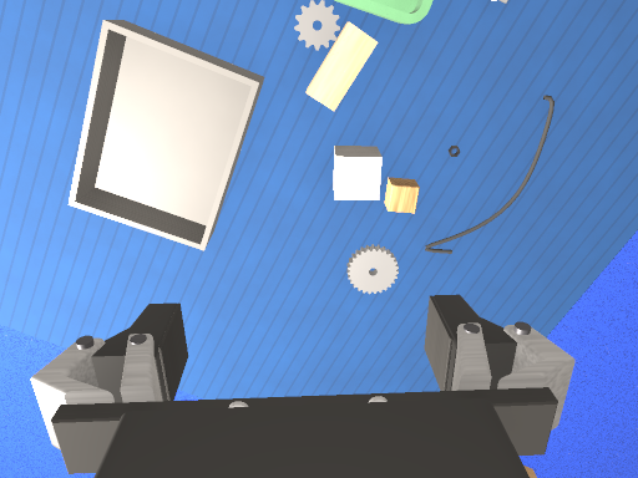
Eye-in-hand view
What depth would a depth sensor at the camera report for the gear located at <313, 16>? Round it.
0.41 m
Checking: how far is the tray located at <161, 133> from my camera right now? Round it.
0.46 m
How far away does the cube located at <357, 173> sit from the point where this was shot? Round it.
0.43 m
Quick one: depth of the block located at <340, 66>? Round it.
0.41 m
Figure out whether the spot at pixel <6, 76> or the spot at pixel <25, 379> is nearer the camera.
the spot at pixel <6, 76>
What's the length of the vector from the block located at <340, 66> to the gear located at <313, 16>? Round it.
0.05 m
